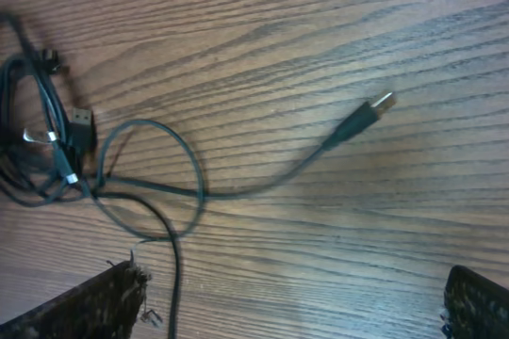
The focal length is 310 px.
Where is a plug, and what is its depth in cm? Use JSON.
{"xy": [373, 108], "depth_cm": 18.3}
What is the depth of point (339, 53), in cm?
18.4
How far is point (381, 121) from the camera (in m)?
0.183
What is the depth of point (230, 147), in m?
0.214
